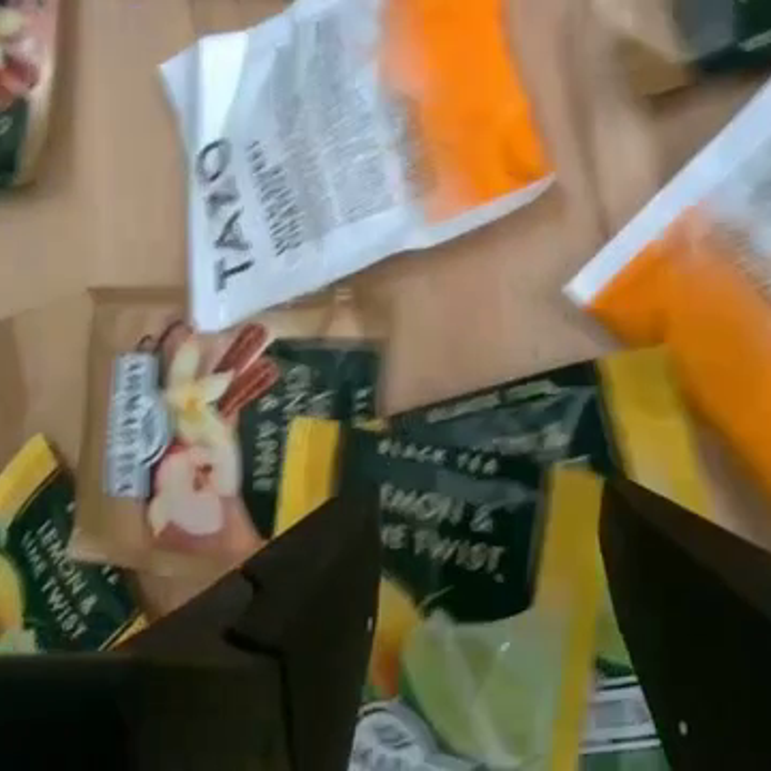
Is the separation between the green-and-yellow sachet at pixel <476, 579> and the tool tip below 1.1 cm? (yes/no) No
